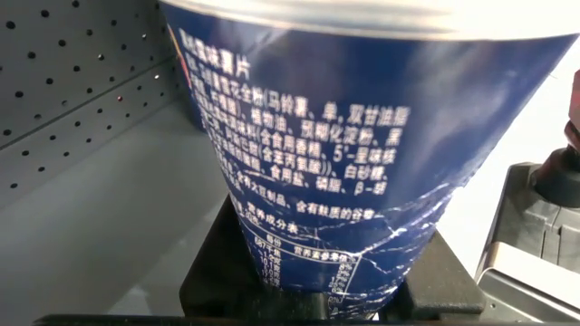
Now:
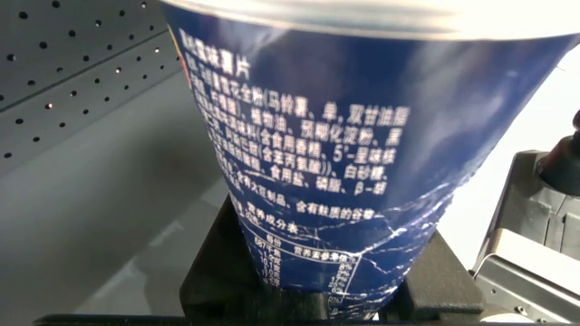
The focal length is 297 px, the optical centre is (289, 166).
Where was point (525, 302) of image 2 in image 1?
[524, 315]
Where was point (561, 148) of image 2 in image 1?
[553, 160]
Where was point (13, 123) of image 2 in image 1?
[19, 155]
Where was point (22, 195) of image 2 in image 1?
[27, 224]
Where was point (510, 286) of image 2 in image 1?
[509, 300]
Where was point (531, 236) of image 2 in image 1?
[528, 249]
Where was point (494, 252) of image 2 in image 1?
[492, 266]
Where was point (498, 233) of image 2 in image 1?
[496, 246]
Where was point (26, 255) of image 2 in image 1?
[31, 285]
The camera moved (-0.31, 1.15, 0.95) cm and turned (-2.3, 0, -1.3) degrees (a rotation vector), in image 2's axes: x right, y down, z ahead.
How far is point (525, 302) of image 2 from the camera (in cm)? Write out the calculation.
In image 1: (524, 315)
Lens distortion: small
With the camera's turn undone = (524, 315) rotated by (2.3, 0, 1.3) degrees = (516, 306)
Shift in x = 516 - 525 = -9 px, too small to triangulate
Depth ≈ 40.6 cm
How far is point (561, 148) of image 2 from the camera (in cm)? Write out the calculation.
In image 1: (553, 160)
Lens distortion: small
With the camera's turn undone = (553, 160) rotated by (2.3, 0, 1.3) degrees = (554, 154)
Shift in x = 554 - 561 = -7 px, too small to triangulate
Depth ≈ 46.6 cm
